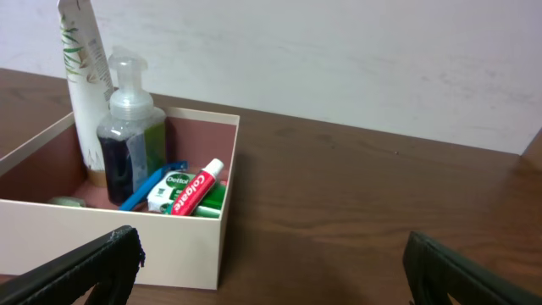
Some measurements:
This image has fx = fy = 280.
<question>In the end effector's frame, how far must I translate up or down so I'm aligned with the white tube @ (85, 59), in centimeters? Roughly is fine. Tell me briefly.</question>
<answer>The gripper should go 4 centimeters up.</answer>
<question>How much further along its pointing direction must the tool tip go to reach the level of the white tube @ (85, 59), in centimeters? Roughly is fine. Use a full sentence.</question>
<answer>The gripper's remaining advance to be level with the white tube @ (85, 59) is 20 centimeters.</answer>
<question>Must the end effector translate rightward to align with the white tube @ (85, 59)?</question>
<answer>Nope</answer>
